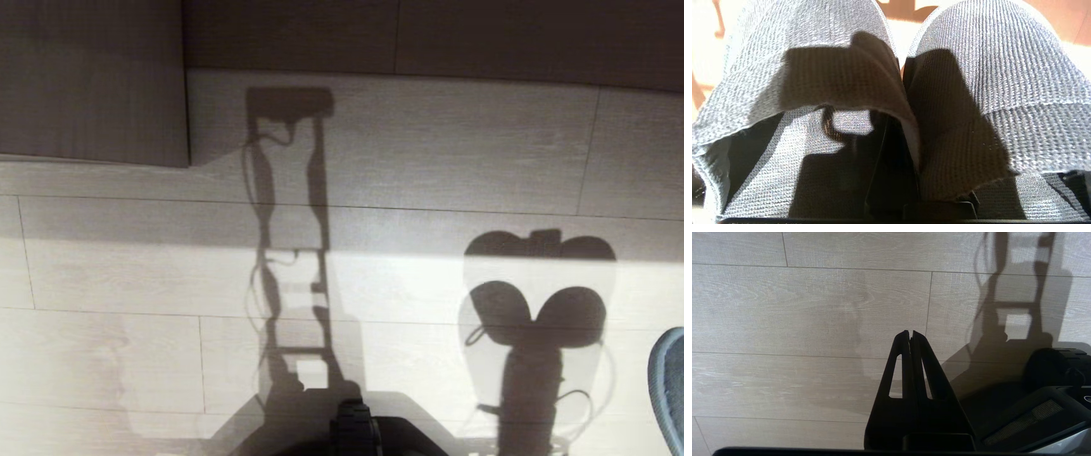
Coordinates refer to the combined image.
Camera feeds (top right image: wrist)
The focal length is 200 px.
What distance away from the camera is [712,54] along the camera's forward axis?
16.47 inches

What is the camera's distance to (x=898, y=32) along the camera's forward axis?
394 mm

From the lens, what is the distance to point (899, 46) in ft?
1.306

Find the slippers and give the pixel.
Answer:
(973, 77)

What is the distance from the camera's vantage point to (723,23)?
1.303 ft

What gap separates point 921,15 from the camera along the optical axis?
380 millimetres

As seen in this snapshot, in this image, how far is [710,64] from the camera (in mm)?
425
